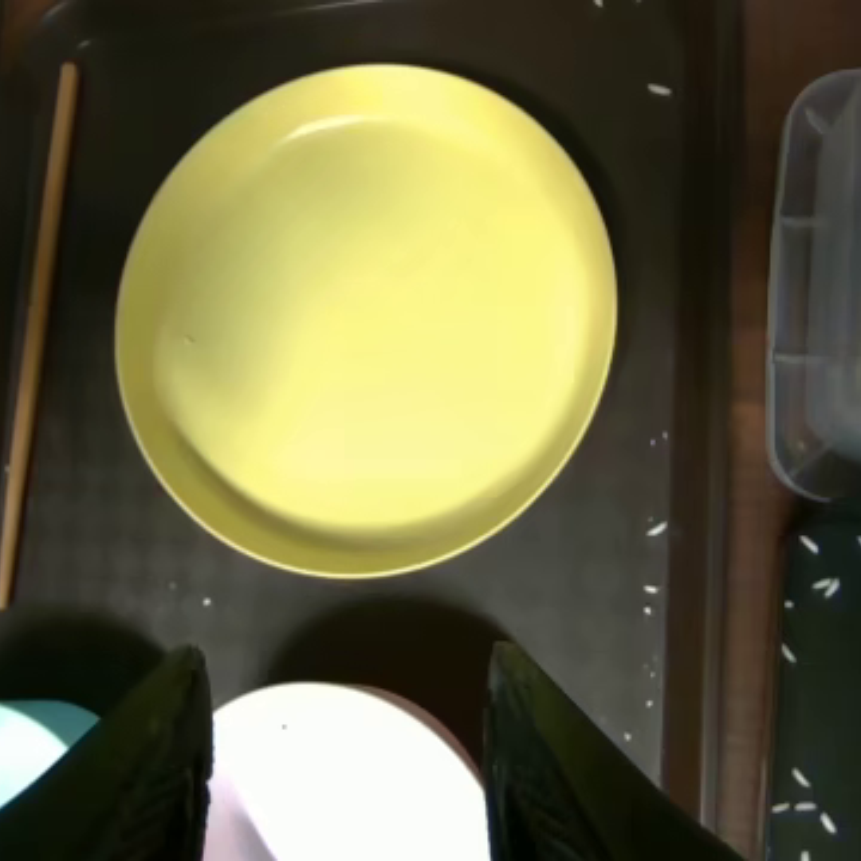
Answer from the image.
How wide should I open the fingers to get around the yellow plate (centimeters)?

18.7

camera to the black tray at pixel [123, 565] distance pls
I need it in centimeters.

31.6

